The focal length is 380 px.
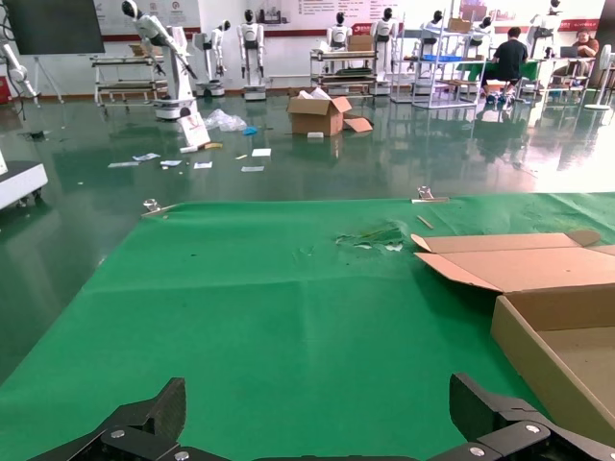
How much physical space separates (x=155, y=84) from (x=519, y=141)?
14.623ft

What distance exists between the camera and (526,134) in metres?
3.827

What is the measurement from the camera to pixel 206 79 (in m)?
5.579

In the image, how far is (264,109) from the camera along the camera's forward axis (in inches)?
202.39

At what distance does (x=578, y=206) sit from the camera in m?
0.793

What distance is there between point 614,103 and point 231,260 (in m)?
6.225

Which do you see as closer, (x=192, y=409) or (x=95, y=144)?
(x=192, y=409)

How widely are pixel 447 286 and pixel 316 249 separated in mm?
220

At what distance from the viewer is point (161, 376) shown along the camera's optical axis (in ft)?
1.351

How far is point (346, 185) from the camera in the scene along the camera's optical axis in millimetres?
2736

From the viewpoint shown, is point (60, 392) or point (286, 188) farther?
point (286, 188)

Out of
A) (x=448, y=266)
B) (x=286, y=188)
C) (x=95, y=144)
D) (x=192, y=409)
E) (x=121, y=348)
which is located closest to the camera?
(x=192, y=409)

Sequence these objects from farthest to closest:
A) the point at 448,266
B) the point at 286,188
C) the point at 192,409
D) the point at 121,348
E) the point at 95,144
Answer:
the point at 95,144, the point at 286,188, the point at 448,266, the point at 121,348, the point at 192,409

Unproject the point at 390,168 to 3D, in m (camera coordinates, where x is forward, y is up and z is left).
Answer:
(3.013, 0.480, -0.684)

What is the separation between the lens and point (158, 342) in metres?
0.458

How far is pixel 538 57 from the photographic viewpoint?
4.952 metres

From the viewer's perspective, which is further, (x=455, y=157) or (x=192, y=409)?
(x=455, y=157)

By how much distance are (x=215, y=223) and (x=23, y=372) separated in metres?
0.400

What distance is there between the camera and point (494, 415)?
13.0 centimetres

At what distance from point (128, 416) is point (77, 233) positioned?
231.8 cm

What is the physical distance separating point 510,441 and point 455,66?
18.414ft

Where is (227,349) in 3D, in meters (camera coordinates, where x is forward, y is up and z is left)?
(0.447, -0.143, 0.092)

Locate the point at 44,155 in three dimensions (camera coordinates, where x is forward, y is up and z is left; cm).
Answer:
(346.6, 68.4, 241.8)
